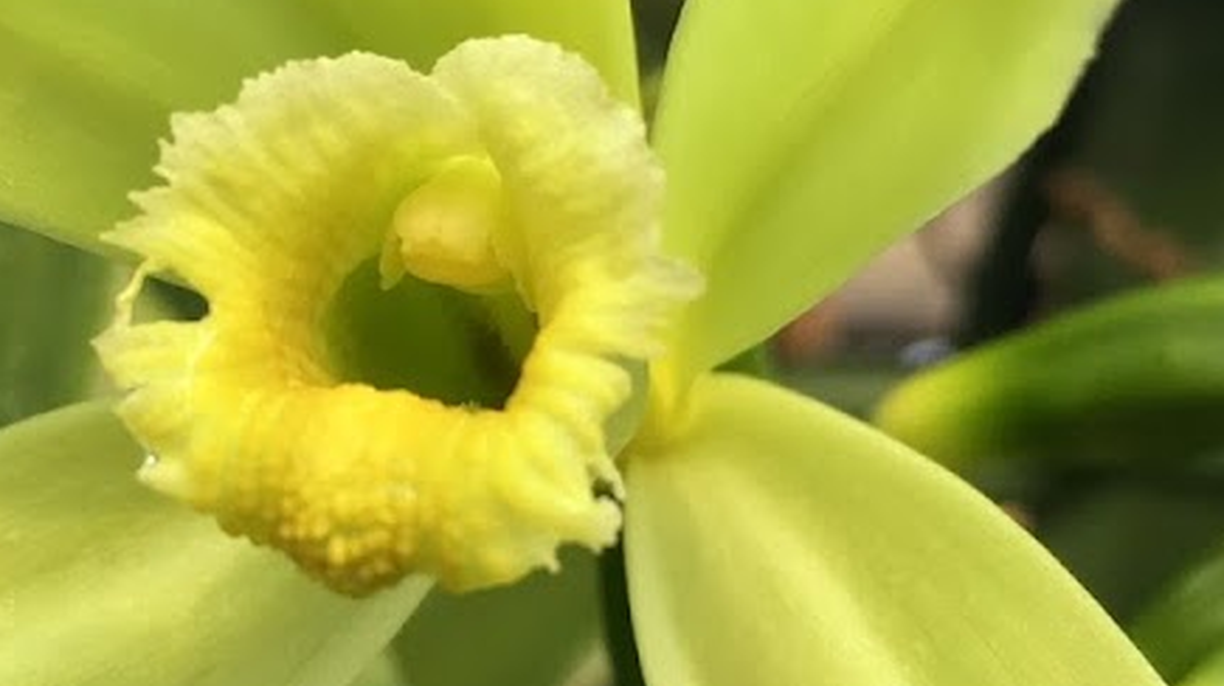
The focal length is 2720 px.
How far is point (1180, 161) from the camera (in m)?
0.271
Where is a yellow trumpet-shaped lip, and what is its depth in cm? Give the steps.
Location: (392, 217)
Edge pixels: (156, 487), (637, 116)
Span in the image = √((637 - 156)² + (487 - 116)²) = 607 px
Physical span ≈ 2.8 cm
Depth = focal length · physical span / span in the image = 2720 · 2.8 / 607 = 12.5 cm
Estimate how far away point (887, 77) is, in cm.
12.3
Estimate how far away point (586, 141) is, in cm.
12.5
